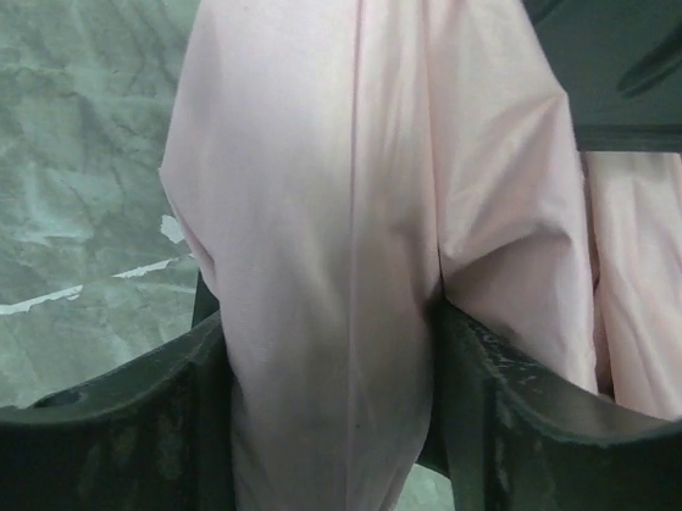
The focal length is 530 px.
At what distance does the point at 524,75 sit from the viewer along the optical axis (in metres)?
0.092

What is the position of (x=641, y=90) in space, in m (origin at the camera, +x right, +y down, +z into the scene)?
(0.051, -0.028, 0.085)

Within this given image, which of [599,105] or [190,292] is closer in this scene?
[599,105]

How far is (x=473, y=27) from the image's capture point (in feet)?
0.309

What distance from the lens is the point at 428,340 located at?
120mm

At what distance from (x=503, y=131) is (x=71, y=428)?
8.3 centimetres

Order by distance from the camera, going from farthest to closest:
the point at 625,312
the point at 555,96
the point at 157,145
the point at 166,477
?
1. the point at 157,145
2. the point at 625,312
3. the point at 555,96
4. the point at 166,477

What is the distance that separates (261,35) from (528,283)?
7.3cm

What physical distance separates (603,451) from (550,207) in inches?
2.69

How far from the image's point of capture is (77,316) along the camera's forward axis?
0.542ft

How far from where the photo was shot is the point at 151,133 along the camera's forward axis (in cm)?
15.0

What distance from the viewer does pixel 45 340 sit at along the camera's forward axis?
0.168 metres

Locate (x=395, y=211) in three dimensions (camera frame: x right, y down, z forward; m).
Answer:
(0.011, -0.009, 0.105)

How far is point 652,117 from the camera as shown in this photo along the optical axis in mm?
87

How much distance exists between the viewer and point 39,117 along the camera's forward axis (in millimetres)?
150

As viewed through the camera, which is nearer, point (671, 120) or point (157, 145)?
point (671, 120)

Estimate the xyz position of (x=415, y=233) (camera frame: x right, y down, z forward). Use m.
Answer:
(0.016, -0.005, 0.108)

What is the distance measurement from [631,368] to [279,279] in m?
0.091

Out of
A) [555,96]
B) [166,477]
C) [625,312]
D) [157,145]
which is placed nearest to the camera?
[166,477]

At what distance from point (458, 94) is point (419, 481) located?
133 millimetres

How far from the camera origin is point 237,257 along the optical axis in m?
0.107
